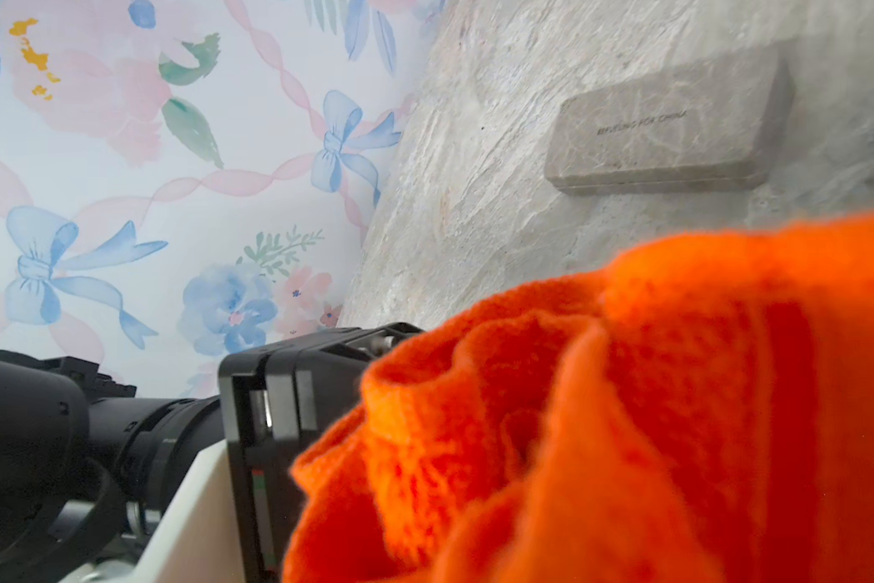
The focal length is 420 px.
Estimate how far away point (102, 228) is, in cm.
54.4
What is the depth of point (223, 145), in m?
0.591
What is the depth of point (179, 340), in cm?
63.6
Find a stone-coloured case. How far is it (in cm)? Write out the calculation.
Location: (668, 127)
Edges: (548, 149), (788, 112)
Size in the image = √((788 - 548)² + (149 - 112)²) = 243 px
Real size ≈ 16.4 cm
Distance = focal length × real size / size in the image = 420 × 16.4 / 243 = 28.3 cm
